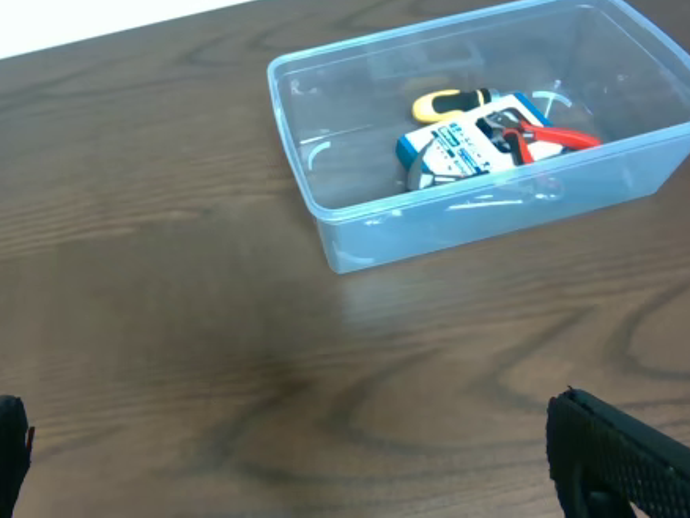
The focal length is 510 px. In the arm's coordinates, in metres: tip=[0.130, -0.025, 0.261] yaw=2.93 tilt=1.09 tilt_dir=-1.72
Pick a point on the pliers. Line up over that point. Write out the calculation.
Pliers: at (514, 131)
Spot straight below the gripper: below the picture
Error right in the picture ~ 0.166 m
Error up in the picture ~ 0.312 m
Picture right, in the arm's axes = (cos(yaw), sin(yaw)) = (cos(2.93), sin(2.93)) = (-0.978, 0.210)
Picture up, in the arm's axes = (-sin(yaw), cos(yaw)) = (-0.210, -0.978)
Move = error right * picture right + error up * picture up = 0.166 * (-0.978, 0.210) + 0.312 * (-0.210, -0.978) = (-0.228, -0.270) m
Target = tip + move = (0.130, -0.025) + (-0.228, -0.270) = (-0.098, -0.295) m
Length of the move = sqrt((-0.228)**2 + (-0.270)**2) = 0.353 m
Lined up to begin with (within 0.02 m)? 0.353 >= 0.02, so no
